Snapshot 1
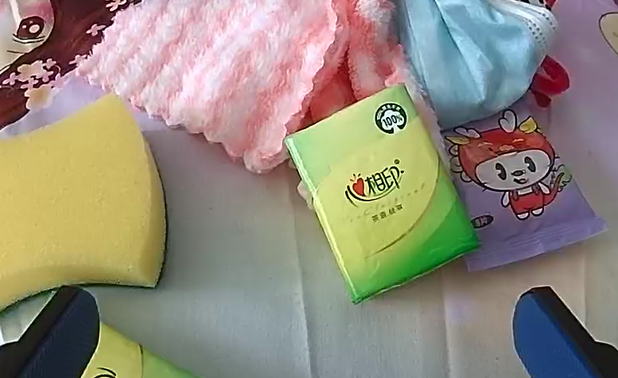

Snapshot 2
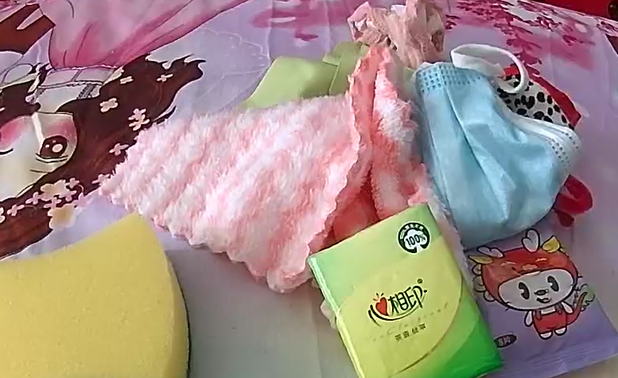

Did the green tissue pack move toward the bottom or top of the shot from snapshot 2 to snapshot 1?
top

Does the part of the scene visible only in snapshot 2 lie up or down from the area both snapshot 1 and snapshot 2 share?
up

